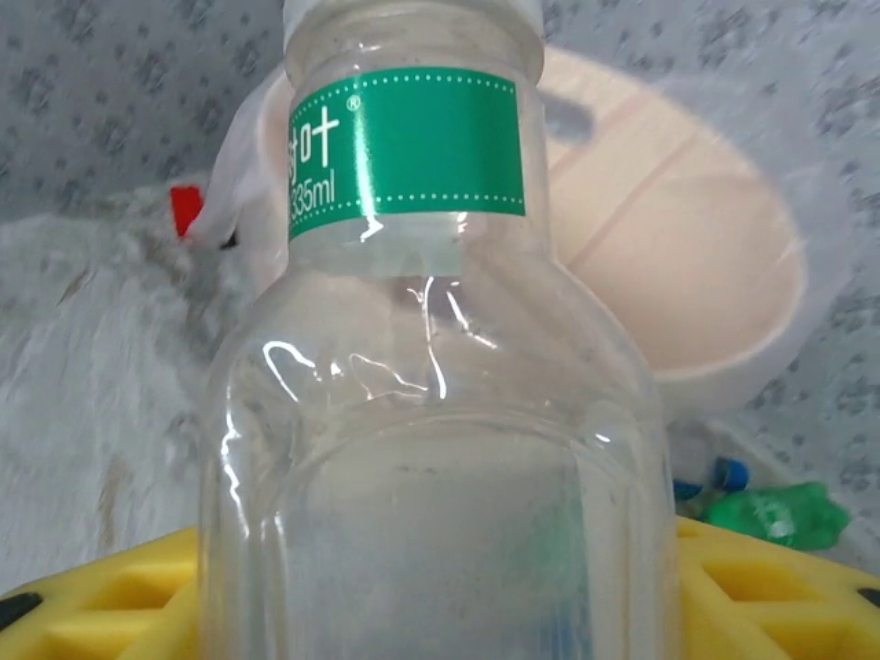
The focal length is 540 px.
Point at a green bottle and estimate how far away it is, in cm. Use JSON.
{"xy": [792, 516], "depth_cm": 44.0}
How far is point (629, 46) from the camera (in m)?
0.513
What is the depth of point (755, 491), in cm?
45.7
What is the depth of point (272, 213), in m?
0.196
